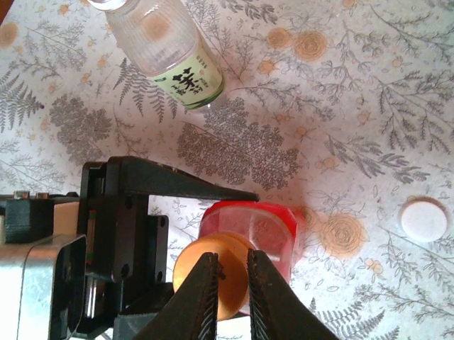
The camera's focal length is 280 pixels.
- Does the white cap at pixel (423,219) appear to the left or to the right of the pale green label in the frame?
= right
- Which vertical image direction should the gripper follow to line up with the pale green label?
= up
